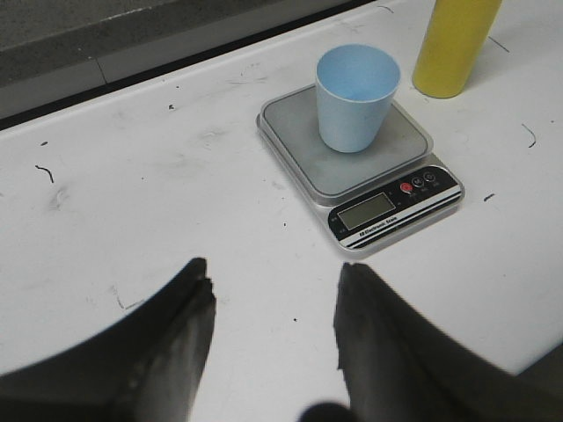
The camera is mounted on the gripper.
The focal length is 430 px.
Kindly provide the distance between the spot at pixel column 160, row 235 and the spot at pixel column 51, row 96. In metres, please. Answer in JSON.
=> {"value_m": 0.238}
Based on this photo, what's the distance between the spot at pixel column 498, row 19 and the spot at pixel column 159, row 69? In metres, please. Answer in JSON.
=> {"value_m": 0.484}
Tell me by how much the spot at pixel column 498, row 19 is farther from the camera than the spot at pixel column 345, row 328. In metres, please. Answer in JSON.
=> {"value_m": 0.512}
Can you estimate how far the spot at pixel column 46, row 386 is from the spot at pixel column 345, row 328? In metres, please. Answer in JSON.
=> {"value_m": 0.074}
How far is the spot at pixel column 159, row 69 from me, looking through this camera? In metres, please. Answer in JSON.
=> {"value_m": 0.565}
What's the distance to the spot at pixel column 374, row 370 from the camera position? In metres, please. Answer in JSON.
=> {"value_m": 0.094}
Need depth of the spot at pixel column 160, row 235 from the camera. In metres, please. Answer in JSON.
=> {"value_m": 0.427}
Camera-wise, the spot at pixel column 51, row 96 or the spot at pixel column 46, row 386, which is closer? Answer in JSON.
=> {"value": "spot at pixel column 46, row 386"}
